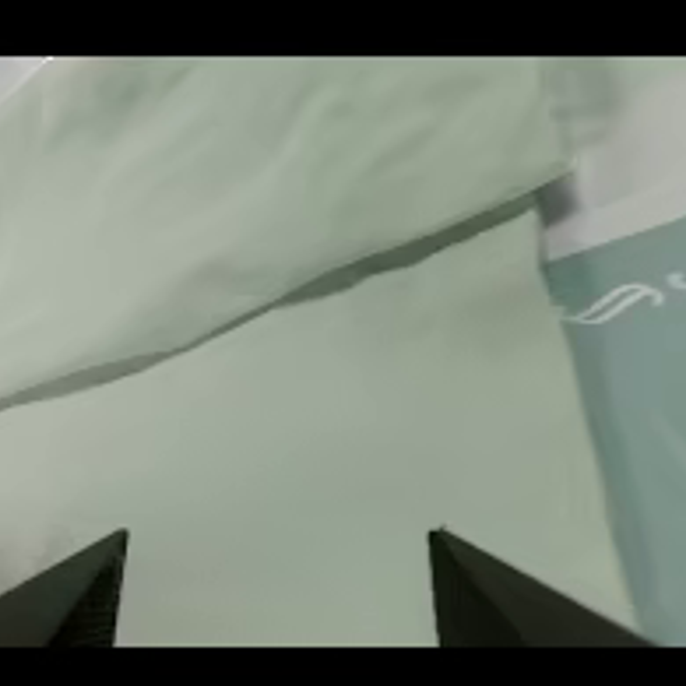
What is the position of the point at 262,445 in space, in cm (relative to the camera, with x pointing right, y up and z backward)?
(-3.5, -4.4, -34.7)

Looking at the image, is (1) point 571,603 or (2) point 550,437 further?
(2) point 550,437

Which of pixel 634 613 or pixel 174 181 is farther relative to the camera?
pixel 174 181

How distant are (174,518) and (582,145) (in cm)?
23.8

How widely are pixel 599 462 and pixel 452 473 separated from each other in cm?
5.3

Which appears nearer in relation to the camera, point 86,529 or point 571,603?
point 571,603

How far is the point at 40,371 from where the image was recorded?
416mm

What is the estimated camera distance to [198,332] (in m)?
0.36

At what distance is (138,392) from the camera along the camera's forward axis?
0.39 metres

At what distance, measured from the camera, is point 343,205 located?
0.32 m

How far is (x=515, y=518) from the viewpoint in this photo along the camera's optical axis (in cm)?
28.4

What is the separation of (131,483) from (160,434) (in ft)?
0.10

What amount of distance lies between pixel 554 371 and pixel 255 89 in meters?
0.17

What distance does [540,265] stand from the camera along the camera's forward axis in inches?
10.86

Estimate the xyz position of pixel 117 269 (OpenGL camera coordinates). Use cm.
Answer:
(-10.9, 3.6, -38.5)

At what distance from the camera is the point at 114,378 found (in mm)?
397

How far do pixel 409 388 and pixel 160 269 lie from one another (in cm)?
13.8

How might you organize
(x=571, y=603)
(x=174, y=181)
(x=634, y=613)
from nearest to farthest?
(x=571, y=603) → (x=634, y=613) → (x=174, y=181)

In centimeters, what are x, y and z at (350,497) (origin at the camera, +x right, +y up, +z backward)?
(0.3, -6.3, -32.4)

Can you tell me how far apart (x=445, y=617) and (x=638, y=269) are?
5.21 inches

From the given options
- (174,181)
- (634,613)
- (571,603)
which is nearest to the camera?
(571,603)

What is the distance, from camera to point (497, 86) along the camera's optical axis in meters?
0.28

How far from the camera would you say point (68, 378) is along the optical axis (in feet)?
1.36
